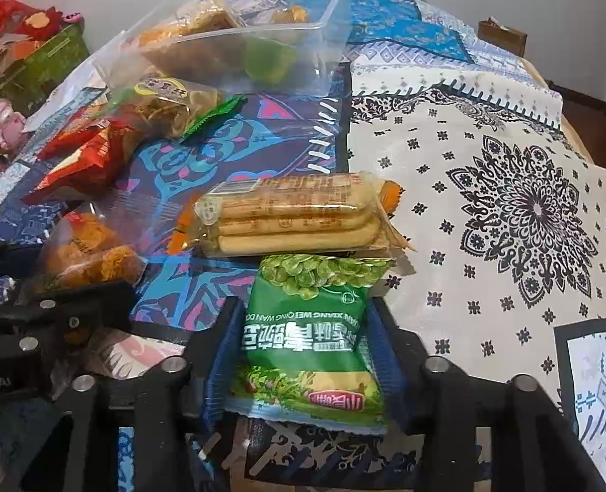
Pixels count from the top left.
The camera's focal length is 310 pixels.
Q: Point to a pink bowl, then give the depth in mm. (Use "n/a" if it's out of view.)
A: n/a
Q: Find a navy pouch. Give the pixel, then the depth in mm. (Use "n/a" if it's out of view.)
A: n/a
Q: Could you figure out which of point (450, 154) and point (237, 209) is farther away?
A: point (450, 154)
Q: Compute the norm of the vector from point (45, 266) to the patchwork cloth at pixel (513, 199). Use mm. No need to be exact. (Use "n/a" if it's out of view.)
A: 245 mm
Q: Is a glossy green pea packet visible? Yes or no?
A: yes
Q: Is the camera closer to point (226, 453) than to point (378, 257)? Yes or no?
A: yes
